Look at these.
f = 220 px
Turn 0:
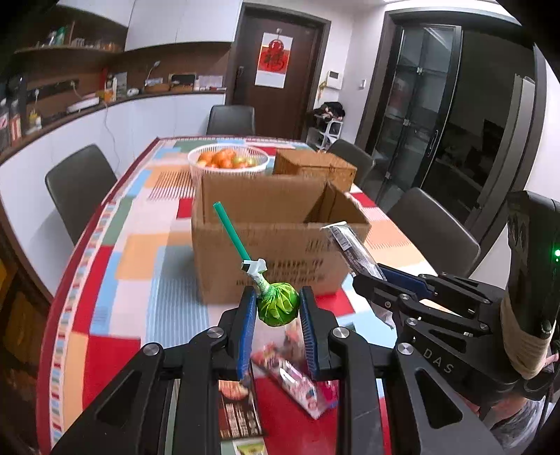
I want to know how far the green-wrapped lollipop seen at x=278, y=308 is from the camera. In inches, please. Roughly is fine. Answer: About 4 in.
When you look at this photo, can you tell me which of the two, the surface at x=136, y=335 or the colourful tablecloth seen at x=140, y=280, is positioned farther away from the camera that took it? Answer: The colourful tablecloth seen at x=140, y=280 lies farther out.
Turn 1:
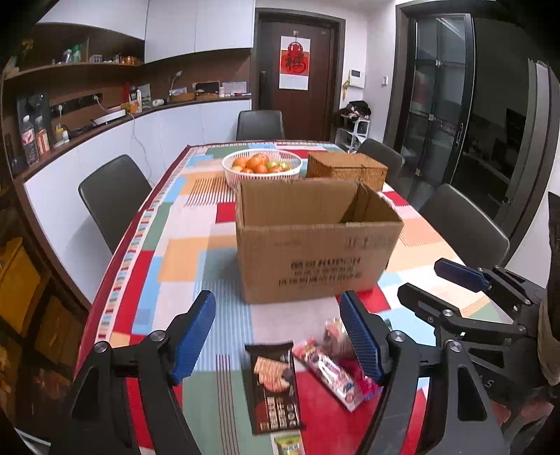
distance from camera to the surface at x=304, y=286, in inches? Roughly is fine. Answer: It's about 12 in away.
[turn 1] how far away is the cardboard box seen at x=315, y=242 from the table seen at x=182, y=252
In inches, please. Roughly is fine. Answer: It comes to 12 in.
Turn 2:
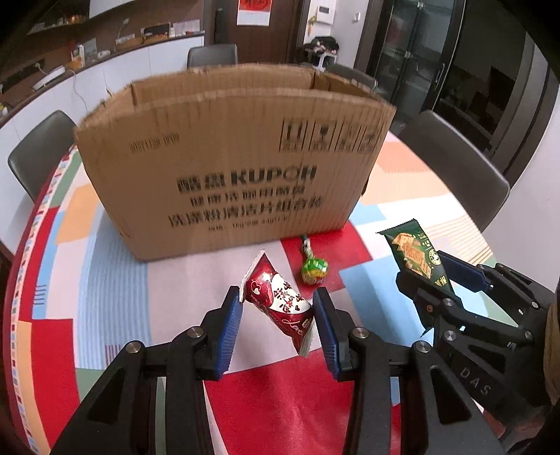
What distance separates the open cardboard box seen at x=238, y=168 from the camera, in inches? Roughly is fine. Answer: That's 5 in.
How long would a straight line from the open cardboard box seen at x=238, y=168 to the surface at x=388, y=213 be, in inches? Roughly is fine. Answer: Estimated: 9 in.
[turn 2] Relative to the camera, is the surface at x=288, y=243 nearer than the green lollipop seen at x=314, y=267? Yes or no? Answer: no
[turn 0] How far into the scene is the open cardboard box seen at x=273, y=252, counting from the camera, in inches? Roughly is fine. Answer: 10 in from the camera.
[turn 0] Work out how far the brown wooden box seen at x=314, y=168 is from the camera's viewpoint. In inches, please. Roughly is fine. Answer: Roughly 24 in.
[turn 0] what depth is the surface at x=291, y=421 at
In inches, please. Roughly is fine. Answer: Somewhere near 8 in.
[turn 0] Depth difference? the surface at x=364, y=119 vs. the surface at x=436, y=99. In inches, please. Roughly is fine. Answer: Depth difference is 28 in.
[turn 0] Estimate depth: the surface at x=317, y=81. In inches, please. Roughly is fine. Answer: About 73 in.
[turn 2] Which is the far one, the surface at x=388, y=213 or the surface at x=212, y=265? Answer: The farther one is the surface at x=388, y=213.
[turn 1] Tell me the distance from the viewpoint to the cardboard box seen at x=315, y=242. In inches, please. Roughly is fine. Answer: It's about 10 in away.
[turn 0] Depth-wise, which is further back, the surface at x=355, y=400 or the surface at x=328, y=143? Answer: The surface at x=328, y=143 is farther.
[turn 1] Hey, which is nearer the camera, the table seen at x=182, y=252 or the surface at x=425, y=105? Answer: the table seen at x=182, y=252
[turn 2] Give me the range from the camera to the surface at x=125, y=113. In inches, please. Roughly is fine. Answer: That's 3 in.
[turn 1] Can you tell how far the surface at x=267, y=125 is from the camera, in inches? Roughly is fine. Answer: About 62 in.
